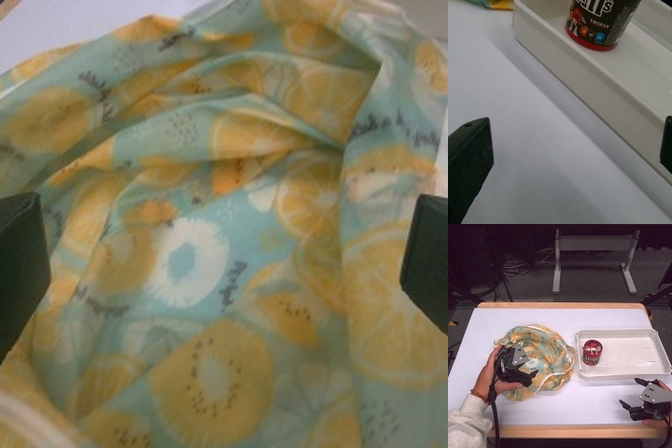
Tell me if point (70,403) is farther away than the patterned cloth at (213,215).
nope
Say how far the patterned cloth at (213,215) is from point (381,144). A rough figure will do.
roughly 0.09 m
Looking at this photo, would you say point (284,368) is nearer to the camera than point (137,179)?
yep
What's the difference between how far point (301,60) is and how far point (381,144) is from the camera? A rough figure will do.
roughly 0.04 m
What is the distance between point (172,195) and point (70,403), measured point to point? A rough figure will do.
roughly 0.11 m
